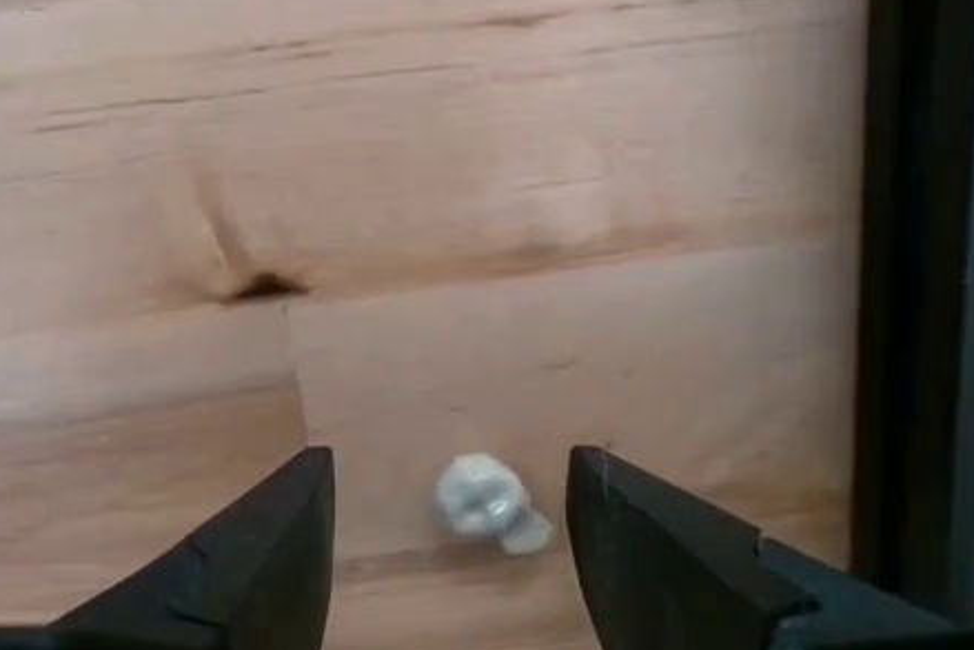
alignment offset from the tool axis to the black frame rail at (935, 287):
Right: 7 centimetres, up: 3 centimetres.
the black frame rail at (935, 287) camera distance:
10 centimetres.
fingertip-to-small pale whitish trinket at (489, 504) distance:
1 centimetre.
